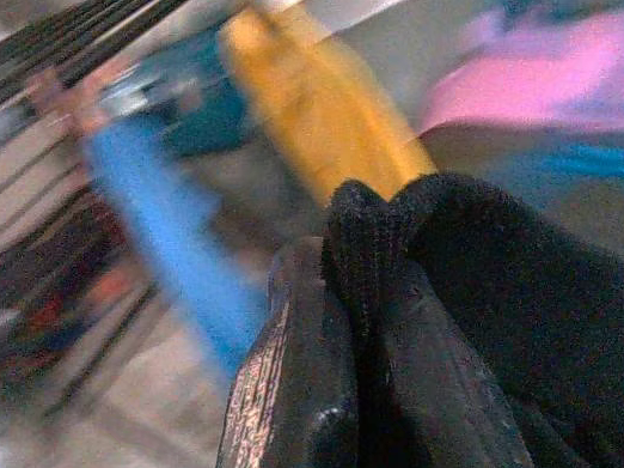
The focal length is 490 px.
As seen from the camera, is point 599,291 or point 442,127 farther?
point 442,127

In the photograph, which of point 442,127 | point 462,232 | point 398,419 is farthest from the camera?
point 442,127

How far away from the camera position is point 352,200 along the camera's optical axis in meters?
0.07

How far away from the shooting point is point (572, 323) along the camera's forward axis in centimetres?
10.8

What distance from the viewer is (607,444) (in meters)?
0.11

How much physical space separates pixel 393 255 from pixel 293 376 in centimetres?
2.2

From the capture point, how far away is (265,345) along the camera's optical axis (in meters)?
0.06

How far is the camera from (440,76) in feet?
3.06

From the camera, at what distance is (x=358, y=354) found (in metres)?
0.07

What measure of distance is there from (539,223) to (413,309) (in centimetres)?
5.0

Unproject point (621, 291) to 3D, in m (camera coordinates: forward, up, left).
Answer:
(0.113, -0.014, -0.073)

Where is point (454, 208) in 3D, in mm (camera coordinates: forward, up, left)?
(88, 5, -26)

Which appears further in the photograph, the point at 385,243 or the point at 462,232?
the point at 462,232

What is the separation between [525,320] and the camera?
103mm

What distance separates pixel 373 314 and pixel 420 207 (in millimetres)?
20

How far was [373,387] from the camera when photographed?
62 millimetres

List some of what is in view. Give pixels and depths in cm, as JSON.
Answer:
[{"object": "black cloth", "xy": [527, 302], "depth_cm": 10.3}]

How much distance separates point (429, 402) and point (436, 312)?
0.01 m
